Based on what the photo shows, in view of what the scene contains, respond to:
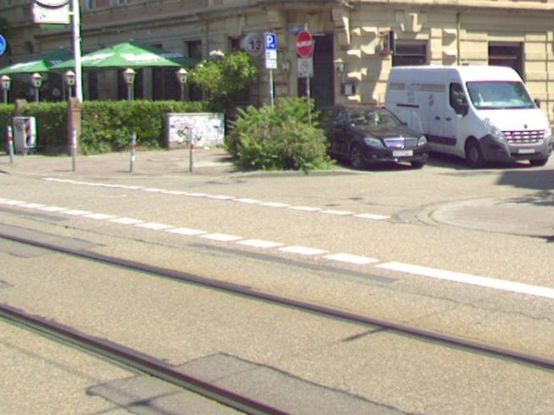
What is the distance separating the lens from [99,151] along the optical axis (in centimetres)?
2464

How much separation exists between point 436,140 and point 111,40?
17.9 meters

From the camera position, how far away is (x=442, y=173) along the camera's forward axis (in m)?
19.6

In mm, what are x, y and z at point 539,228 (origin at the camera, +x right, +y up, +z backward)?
(3118, -280, -9863)

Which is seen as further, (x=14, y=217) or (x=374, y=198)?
(x=374, y=198)

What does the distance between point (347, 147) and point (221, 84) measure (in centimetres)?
727

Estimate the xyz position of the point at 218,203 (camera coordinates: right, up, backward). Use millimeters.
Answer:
(-849, 71, -13557)

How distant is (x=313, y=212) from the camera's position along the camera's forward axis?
1242 cm

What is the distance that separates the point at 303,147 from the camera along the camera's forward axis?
18.9 meters

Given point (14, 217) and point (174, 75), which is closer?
point (14, 217)

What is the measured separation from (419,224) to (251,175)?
27.1 feet

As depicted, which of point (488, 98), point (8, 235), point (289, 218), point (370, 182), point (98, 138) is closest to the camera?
point (8, 235)

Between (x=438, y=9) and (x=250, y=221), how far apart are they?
665 inches

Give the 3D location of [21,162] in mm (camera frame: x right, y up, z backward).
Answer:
(-6552, 1241, -24090)

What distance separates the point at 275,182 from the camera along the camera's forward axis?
60.0ft

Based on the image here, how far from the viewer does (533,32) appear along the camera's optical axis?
27.5 m

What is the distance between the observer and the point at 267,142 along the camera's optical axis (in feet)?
62.6

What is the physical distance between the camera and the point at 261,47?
72.7 ft

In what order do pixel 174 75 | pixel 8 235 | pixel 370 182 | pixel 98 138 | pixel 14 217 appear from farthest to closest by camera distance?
pixel 174 75, pixel 98 138, pixel 370 182, pixel 14 217, pixel 8 235

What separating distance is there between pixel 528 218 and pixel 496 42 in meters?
18.0

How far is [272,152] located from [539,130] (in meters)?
6.19

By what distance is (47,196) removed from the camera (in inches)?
621

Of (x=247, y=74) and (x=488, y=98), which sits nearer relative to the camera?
(x=488, y=98)
